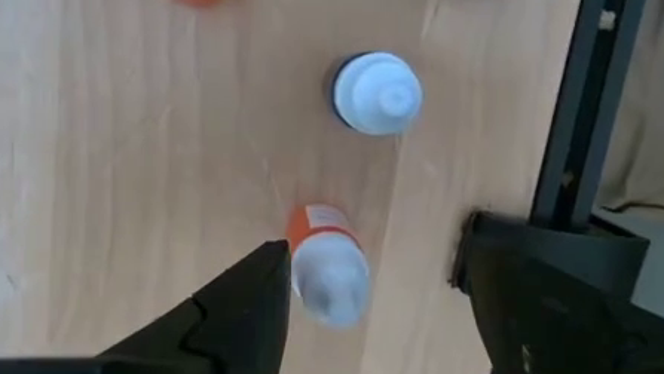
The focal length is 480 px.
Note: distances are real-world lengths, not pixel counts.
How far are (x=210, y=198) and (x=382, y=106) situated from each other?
0.065 metres

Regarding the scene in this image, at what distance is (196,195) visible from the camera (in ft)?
0.440

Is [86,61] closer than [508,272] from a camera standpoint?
No

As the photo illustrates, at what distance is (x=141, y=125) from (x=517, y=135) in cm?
10.6

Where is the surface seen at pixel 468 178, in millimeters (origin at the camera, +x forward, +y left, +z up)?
(143, -40, 3)

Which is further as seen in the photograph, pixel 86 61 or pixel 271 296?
pixel 86 61

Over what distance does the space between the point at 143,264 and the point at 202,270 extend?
0.055 ft

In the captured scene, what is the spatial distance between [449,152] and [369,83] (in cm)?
5.6

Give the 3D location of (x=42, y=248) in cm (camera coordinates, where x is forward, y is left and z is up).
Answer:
(13.3, 8.0, -1.7)

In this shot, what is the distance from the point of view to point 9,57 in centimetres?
12.0

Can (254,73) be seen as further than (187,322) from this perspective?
Yes

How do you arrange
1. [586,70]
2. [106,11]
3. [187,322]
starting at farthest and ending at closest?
[586,70] → [106,11] → [187,322]

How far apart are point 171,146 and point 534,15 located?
107 mm

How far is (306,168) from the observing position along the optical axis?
136mm

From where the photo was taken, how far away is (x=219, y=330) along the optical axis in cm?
6.5

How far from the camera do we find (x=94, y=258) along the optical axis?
0.444 ft

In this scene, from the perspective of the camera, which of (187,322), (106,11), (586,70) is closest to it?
(187,322)

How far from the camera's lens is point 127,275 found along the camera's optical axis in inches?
5.42

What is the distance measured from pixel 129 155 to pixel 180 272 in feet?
0.119

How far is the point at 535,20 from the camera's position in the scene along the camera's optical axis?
5.25 inches

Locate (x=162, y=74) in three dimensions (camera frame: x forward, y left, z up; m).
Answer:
(0.125, 0.045, 0.030)

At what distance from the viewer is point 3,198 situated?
0.421 ft

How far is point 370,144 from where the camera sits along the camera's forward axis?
137mm
